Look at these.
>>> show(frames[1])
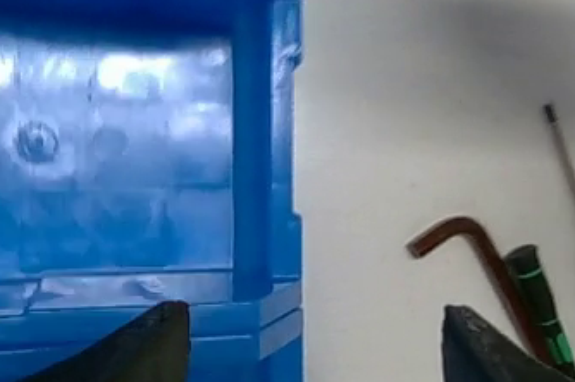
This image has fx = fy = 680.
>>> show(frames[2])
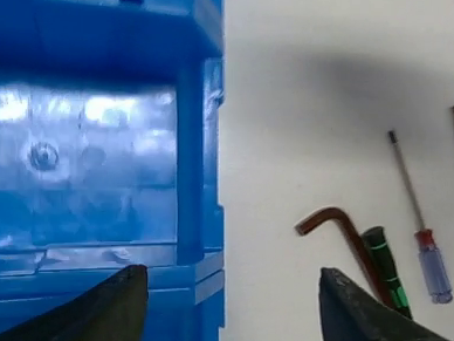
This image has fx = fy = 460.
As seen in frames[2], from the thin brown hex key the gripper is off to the left.
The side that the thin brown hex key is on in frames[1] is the right.
